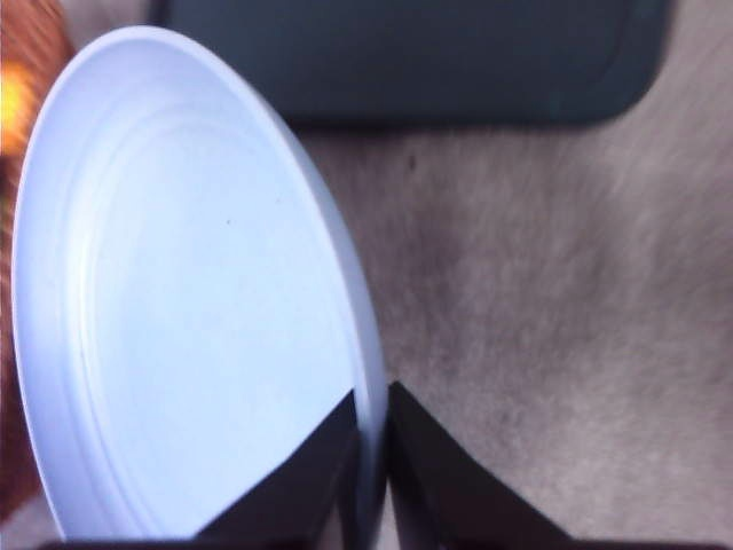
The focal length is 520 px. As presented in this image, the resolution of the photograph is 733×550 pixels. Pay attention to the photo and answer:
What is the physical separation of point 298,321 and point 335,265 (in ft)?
0.164

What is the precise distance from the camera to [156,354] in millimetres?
194

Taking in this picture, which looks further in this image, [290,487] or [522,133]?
[522,133]

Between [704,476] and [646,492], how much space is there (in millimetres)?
18

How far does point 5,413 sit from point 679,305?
294 millimetres

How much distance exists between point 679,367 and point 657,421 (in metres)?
0.018

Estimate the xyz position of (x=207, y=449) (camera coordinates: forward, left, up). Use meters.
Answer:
(0.177, 0.057, -0.060)

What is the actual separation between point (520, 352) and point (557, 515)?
55 millimetres

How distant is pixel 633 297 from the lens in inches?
6.79

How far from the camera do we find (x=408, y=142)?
0.218 metres

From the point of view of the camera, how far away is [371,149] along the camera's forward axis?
0.226 meters

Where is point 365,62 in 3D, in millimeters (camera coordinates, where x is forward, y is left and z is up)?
(227, 5, 92)

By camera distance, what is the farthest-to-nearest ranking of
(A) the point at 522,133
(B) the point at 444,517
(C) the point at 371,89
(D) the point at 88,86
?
(C) the point at 371,89, (A) the point at 522,133, (D) the point at 88,86, (B) the point at 444,517

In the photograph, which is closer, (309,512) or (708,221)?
(309,512)

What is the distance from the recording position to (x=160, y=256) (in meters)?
0.184

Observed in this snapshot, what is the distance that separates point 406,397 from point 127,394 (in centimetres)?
14.2

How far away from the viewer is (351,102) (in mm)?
228

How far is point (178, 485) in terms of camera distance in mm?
188

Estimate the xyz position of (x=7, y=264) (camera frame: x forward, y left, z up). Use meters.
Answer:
(0.247, 0.175, 0.005)

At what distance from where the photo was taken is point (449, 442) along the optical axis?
0.092 m

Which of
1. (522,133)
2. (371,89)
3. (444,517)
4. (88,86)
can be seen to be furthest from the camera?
(371,89)

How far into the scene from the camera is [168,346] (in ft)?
0.618

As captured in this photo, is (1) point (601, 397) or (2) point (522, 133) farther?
(2) point (522, 133)
